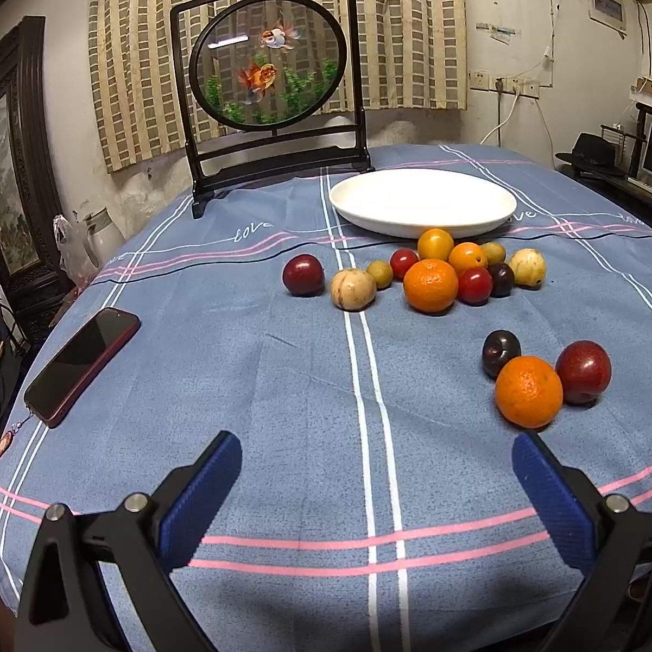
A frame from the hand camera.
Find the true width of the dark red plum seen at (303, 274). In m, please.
0.039 meters
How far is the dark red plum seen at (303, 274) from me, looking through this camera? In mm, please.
290 millimeters
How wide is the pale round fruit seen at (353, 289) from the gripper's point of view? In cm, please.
4.0 centimeters
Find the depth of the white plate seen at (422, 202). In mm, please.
464 millimeters
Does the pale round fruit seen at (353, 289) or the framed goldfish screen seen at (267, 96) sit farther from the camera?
the framed goldfish screen
